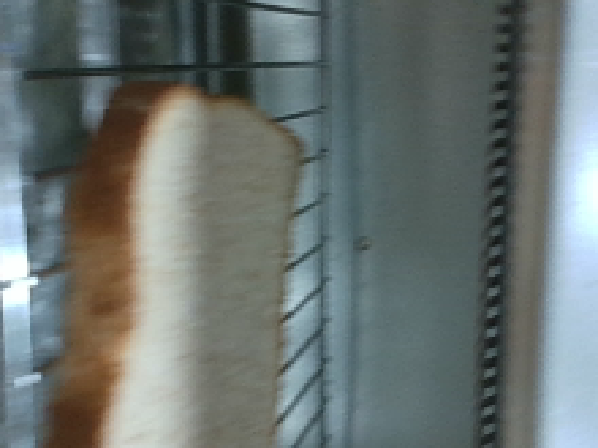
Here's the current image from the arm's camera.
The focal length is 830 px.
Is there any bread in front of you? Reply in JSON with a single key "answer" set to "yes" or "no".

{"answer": "yes"}

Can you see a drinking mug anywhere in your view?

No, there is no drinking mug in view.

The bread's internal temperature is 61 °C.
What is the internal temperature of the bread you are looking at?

The bread's internal temperature is 61 °C.

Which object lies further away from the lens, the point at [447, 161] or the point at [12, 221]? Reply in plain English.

The more distant is the point at [447, 161].

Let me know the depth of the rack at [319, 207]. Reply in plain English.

Somewhere near 361 millimeters.

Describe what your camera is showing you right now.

I see a piece of white bread with a brown crust on the left, in front of a rack of thin metal wires. To the right is a plain grey surface, with a black-and-white striped strip running up and down beside it. The picture is a bit blurry.

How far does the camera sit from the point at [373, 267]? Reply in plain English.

The point at [373, 267] sits about 374 millimeters away.

